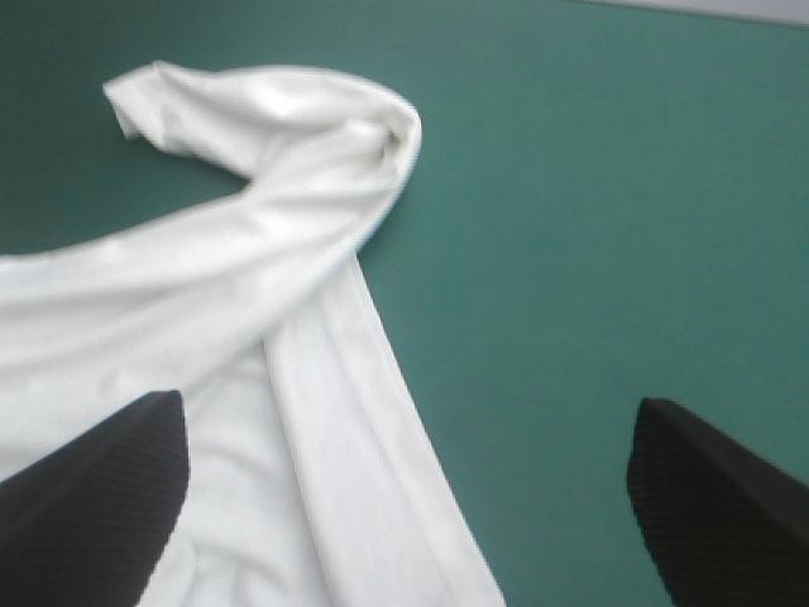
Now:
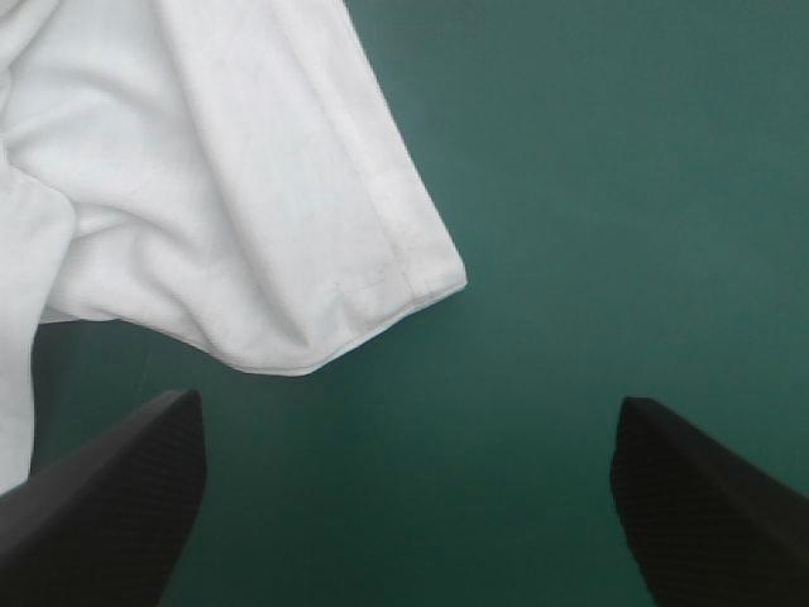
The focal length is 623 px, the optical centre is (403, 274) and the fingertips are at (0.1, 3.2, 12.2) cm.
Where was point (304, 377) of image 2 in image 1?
out of view
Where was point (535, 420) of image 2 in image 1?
out of view
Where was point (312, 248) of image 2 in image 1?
[381, 588]
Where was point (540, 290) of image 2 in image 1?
out of view
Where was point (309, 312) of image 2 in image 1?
out of view
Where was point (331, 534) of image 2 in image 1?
out of view
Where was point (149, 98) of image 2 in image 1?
[264, 467]
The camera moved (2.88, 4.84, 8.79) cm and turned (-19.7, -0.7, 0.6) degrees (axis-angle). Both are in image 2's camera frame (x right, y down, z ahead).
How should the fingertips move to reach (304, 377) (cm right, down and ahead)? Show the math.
Same point in image 1: out of view, so can't triangulate
Depth by eye: about 24.7 cm
Right of the camera = (x - centre x) * depth / focal length = (304 - 403) * 24.7 / 623 = -3.9 cm
Down from the camera = (y - centre y) * depth / focal length = (377 - 274) * 24.7 / 623 = 4.1 cm
From the fingertips = (right, down, depth) - fingertips = (-3.9, 4.1, 24.7) - (0.1, 3.2, 12.2) = (-4.0, 0.9, 12.5) cm
If I closed now, would that point be between the fingertips? no
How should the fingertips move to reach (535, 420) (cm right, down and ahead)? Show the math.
Same point in image 1: out of view, so can't triangulate
Depth by eye: about 25.8 cm
Right of the camera = (x - centre x) * depth / focal length = (535 - 403) * 25.8 / 623 = 5.5 cm
Down from the camera = (y - centre y) * depth / focal length = (420 - 274) * 25.8 / 623 = 6.0 cm
From the fingertips = (right, down, depth) - fingertips = (5.5, 6.0, 25.8) - (0.1, 3.2, 12.2) = (5.4, 2.8, 13.6) cm
If I closed now, would that point be between the fingertips? no
